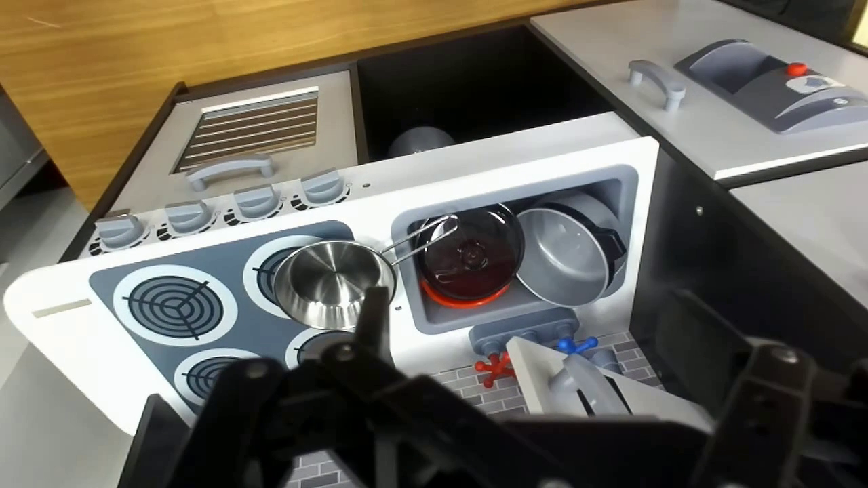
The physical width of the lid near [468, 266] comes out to 12.0 cm.
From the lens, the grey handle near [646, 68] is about 54.9 cm away.
